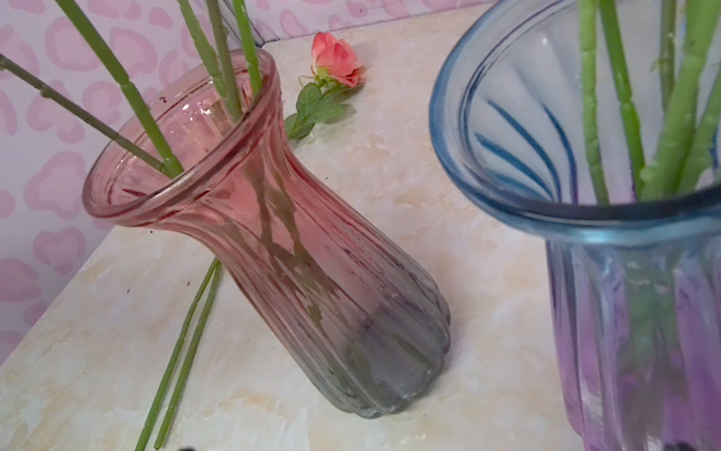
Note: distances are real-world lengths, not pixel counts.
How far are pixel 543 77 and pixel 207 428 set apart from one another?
14.77 inches

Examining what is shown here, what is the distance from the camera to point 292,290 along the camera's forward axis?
0.258m

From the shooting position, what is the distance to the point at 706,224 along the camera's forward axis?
0.077 m

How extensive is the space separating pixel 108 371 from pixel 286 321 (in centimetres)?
34.0

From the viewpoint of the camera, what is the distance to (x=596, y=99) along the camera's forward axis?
0.469 feet

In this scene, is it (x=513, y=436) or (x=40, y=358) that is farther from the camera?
(x=40, y=358)

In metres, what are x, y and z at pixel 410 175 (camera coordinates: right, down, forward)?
(0.051, -0.046, 0.467)

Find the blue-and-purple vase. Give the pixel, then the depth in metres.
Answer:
[669,333], 0.137 metres

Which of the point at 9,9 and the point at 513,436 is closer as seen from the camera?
the point at 513,436

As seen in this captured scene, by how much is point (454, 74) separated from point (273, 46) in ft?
2.511

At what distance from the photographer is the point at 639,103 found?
143 millimetres

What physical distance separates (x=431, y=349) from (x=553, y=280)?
15.6 cm

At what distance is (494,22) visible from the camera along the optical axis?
0.462 ft

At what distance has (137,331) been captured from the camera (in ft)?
1.783

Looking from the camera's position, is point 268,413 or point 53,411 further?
point 53,411

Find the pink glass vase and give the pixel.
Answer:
(265, 243)

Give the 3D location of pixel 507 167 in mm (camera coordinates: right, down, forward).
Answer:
(44, -16, 137)

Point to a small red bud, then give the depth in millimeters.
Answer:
(337,51), 601 millimeters

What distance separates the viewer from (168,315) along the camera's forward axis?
1.745ft

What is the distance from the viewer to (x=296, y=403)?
0.382 metres
